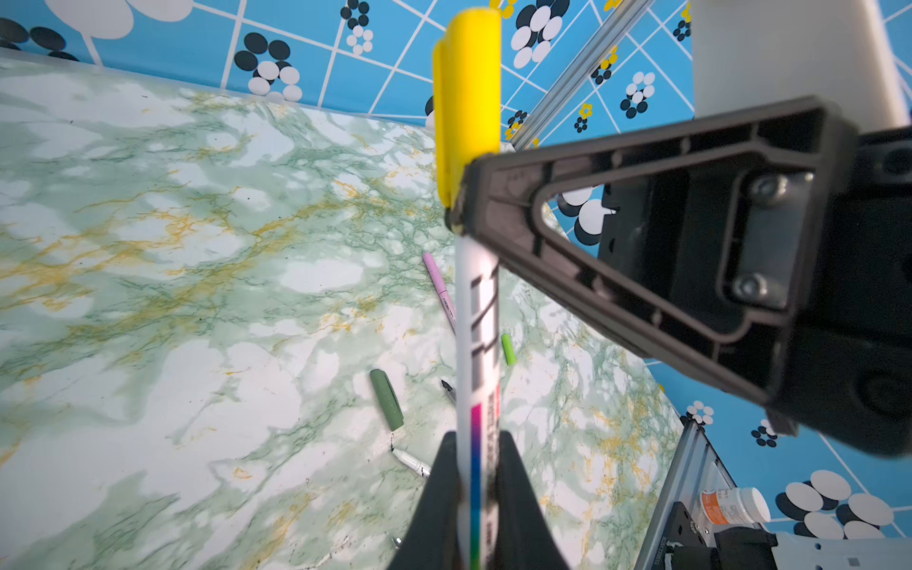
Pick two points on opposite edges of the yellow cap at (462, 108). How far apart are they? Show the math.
Real size ≈ 1.5 cm
Edge pixels: (434, 108), (500, 108)
Apparent size = 500 - 434 = 66 px
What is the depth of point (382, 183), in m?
0.467
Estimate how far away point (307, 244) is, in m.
0.353
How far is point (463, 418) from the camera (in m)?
0.070
